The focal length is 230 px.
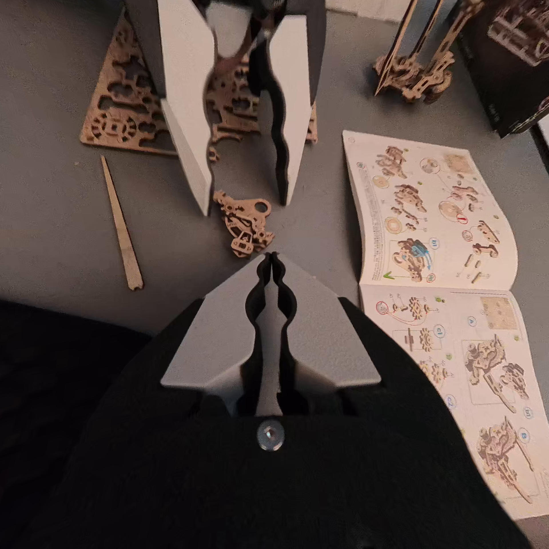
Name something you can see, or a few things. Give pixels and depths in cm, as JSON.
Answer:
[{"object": "dark box", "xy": [511, 59], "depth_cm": 23.8}, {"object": "wooden parts sheet", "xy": [119, 119], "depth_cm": 17.8}, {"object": "standing wooden model", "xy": [416, 68], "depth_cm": 23.5}]

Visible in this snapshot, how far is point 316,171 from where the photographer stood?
0.203m

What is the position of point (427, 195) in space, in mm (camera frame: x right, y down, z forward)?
(134, -69, 202)

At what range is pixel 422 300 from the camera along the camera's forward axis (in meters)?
0.183

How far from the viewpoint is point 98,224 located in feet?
0.519

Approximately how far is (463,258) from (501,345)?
7.4 cm

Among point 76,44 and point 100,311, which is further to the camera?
point 76,44

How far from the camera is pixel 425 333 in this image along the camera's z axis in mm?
175

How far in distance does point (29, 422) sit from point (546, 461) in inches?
12.66

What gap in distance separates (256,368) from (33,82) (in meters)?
0.274

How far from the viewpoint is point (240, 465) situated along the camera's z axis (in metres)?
0.046

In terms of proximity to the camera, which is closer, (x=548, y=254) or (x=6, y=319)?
(x=6, y=319)

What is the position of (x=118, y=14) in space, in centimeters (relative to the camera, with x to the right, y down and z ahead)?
(-14.3, -23.7, 21.0)

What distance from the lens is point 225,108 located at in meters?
0.201

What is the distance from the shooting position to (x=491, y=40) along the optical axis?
0.255 m

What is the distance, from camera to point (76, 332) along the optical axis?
0.407 ft

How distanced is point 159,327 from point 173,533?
0.406ft

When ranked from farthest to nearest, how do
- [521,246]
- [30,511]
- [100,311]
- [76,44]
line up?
1. [521,246]
2. [76,44]
3. [100,311]
4. [30,511]
